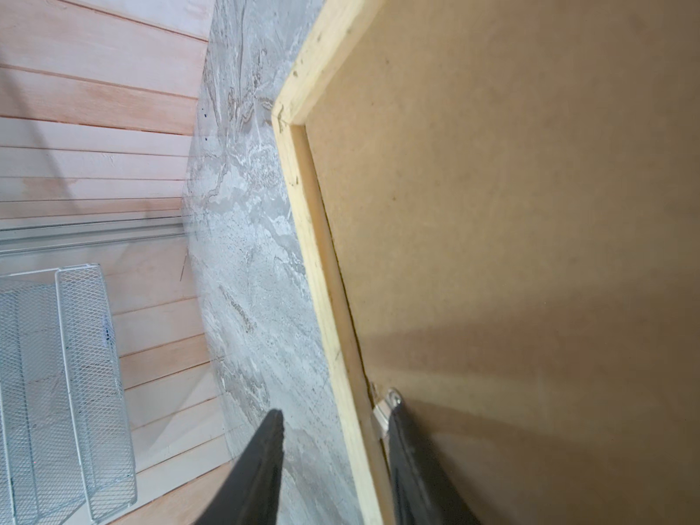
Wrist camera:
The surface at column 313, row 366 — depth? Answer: 175 mm
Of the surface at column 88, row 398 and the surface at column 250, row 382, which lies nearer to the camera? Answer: the surface at column 250, row 382
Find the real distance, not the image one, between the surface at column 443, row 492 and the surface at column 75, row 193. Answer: 562 mm
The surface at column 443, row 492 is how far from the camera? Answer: 63 mm
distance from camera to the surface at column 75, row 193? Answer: 408 mm
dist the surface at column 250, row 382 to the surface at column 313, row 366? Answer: 168 mm
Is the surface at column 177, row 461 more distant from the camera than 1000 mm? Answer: no
